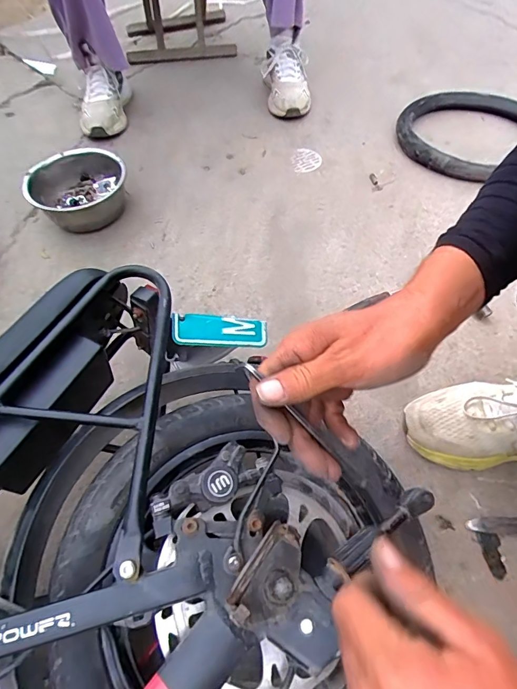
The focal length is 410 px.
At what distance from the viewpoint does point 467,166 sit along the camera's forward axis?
84.2cm

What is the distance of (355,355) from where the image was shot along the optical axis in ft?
0.826

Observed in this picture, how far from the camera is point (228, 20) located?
128.1 cm

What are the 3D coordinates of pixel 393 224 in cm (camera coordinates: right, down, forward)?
(25.5, -22.7, 77.1)

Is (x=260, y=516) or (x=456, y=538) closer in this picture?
(x=260, y=516)

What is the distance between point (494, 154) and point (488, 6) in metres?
0.884

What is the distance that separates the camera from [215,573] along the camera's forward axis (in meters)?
0.309

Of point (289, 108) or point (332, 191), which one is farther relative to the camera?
point (289, 108)

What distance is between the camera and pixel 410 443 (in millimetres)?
518

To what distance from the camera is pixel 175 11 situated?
1.248 metres

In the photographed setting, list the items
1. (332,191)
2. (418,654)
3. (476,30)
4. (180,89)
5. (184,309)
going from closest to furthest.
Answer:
1. (418,654)
2. (184,309)
3. (332,191)
4. (180,89)
5. (476,30)

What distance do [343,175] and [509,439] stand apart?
62.5cm

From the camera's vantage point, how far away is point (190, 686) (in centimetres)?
27.7

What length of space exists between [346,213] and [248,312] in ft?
1.009

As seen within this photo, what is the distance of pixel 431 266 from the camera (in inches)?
11.24

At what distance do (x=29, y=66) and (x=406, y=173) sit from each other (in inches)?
36.30

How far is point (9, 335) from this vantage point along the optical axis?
0.362 meters

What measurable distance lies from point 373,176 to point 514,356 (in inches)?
18.43

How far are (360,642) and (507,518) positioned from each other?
0.373 metres

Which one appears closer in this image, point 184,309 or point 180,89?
point 184,309

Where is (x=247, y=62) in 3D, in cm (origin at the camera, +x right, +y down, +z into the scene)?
(-3.3, -82.8, 119.7)

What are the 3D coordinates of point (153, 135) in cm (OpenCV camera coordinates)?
(-22.9, -45.7, 89.1)

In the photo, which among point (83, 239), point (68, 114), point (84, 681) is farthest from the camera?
point (68, 114)
